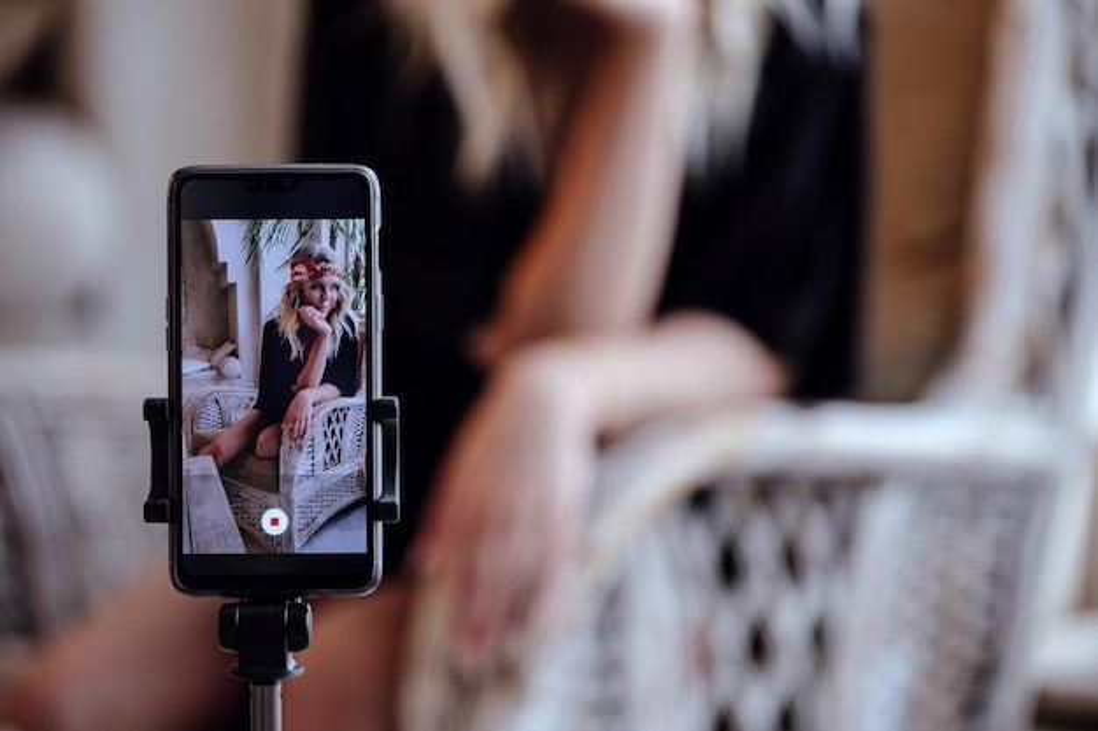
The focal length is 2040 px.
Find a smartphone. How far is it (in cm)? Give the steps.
Pixel: (276, 383)
Opposite edges: (272, 165), (279, 593)
Span in the image = sqrt((279 - 272)**2 + (593 - 165)**2) = 428 px
Real span ~ 10.0 cm
Distance from the camera = focal length * real span / span in the image = 2040 * 10.0 / 428 = 47.7 cm
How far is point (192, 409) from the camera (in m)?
0.470
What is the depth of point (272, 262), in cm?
47.8
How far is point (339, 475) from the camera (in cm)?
47.6
